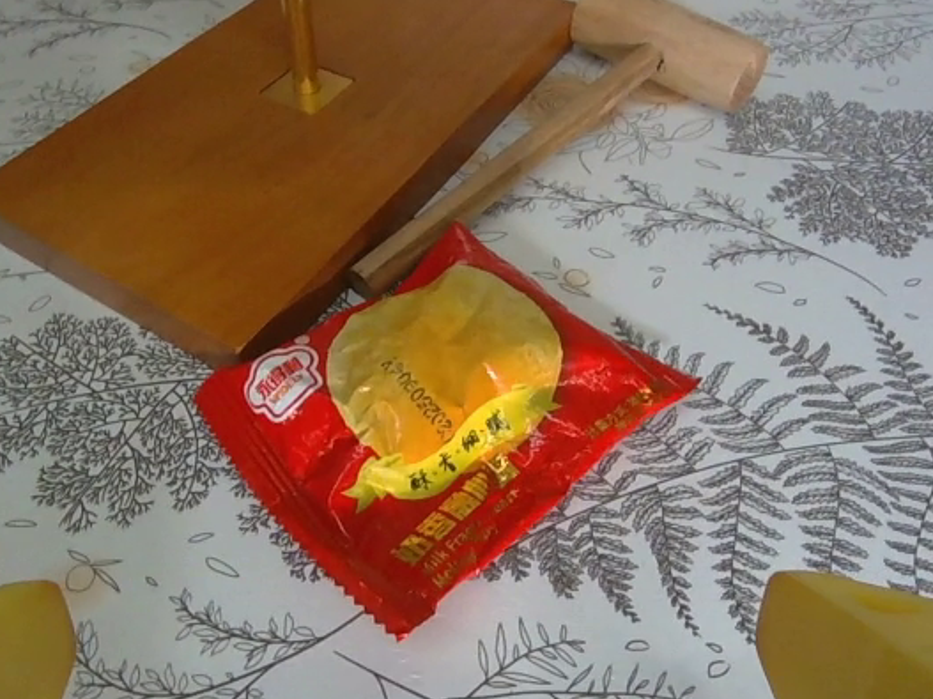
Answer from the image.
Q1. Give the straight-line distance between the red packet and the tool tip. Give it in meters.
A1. 0.07

